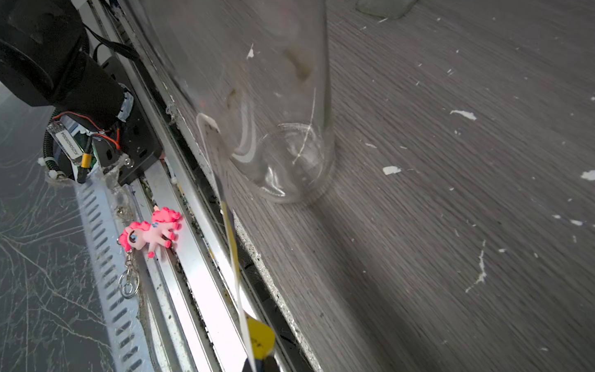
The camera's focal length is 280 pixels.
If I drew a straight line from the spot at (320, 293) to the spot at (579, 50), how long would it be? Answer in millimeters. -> 221
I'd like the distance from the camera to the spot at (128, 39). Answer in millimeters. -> 382
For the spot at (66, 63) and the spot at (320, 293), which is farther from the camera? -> spot at (66, 63)
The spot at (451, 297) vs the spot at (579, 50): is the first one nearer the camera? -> yes
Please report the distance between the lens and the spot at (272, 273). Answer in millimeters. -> 202
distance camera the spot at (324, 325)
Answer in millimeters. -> 180
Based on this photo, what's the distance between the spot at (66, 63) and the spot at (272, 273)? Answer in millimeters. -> 249
